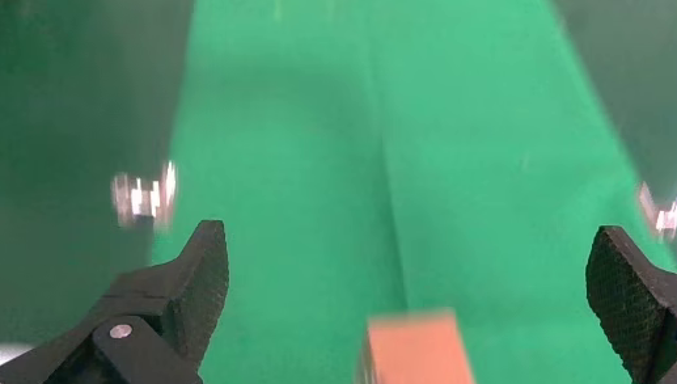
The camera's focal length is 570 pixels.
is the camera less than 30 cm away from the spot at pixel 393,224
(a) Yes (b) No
b
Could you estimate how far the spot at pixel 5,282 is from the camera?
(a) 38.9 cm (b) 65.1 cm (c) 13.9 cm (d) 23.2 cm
b
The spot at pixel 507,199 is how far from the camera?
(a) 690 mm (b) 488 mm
a
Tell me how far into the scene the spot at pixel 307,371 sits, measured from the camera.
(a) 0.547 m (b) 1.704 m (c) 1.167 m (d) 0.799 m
a
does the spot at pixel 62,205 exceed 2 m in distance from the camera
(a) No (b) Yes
a
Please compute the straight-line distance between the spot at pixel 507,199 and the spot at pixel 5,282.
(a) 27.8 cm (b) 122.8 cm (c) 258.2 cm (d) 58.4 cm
d
